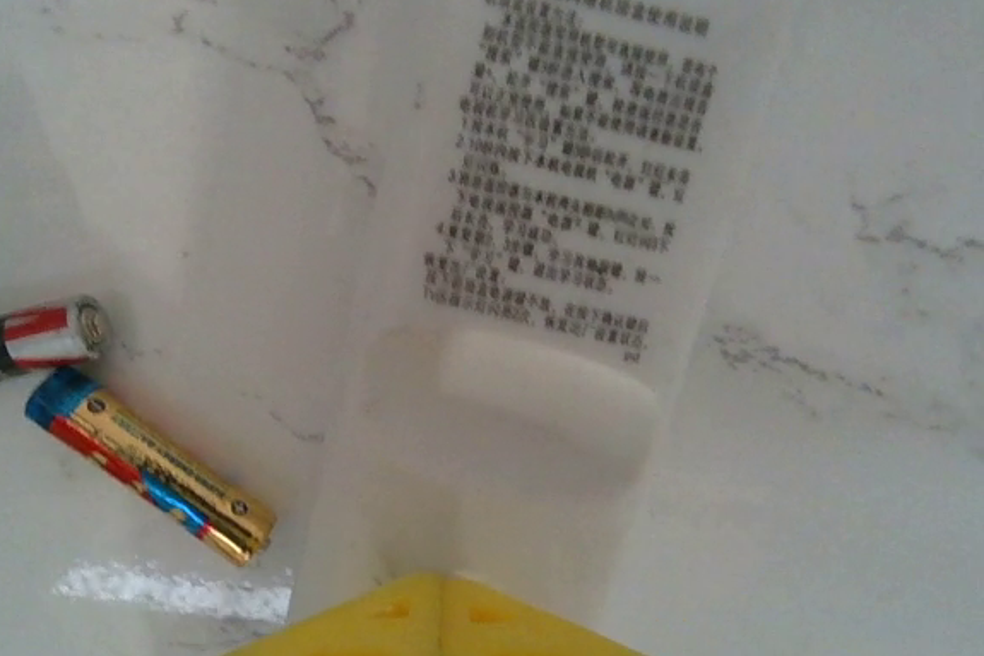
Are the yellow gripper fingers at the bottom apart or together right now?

Closed, fingers together

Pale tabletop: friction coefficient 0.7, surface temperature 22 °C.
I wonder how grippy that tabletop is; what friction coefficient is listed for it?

The tabletop's listed friction coefficient is 0.7.

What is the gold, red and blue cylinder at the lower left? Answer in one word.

Battery

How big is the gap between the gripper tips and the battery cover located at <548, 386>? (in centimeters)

3.5

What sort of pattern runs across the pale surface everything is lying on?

Grey marble-like veins

